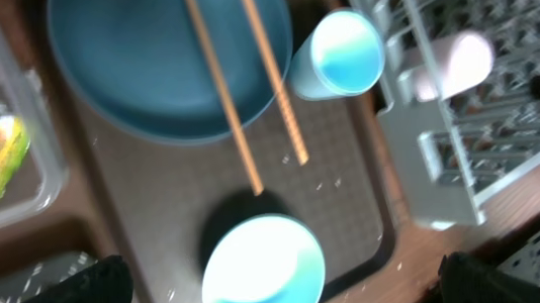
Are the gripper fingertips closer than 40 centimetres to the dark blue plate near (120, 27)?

yes

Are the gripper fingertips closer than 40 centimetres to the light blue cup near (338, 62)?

yes

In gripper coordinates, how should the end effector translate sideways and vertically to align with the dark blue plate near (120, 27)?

left: 15.3 centimetres, up: 4.5 centimetres

